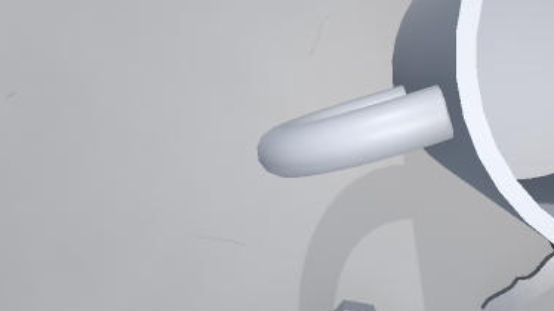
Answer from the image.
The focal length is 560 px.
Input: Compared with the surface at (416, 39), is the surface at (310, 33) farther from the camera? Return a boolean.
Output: true
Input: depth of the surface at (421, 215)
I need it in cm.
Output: Somewhere near 16.7 centimetres.
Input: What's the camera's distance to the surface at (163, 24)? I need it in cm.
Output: Maybe 16.7 centimetres.
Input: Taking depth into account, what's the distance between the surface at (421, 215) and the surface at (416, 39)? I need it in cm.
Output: Just about 6.6 centimetres.
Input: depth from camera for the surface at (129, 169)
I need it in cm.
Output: I'd say 17.4 centimetres.
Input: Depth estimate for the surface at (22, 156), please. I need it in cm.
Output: 17.6 centimetres.
